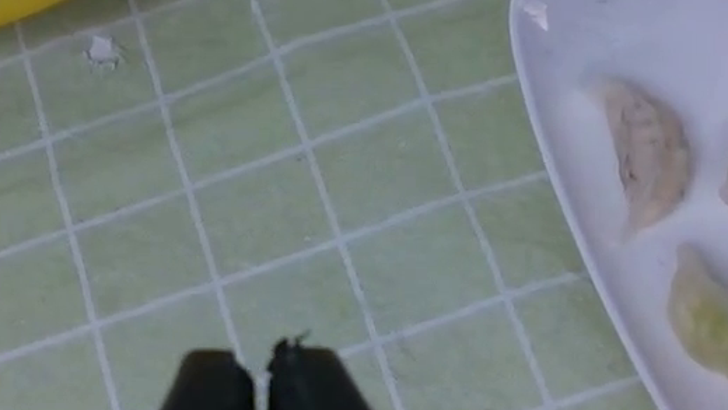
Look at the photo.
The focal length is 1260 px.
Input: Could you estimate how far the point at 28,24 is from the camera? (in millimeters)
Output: 496 millimeters
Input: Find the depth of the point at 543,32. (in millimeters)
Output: 461 millimeters
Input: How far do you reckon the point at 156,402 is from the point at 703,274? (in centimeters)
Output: 19.0 centimeters
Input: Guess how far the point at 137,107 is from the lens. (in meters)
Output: 0.482 meters
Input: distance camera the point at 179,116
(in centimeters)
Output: 47.9 centimeters
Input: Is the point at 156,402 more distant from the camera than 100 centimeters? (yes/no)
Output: no
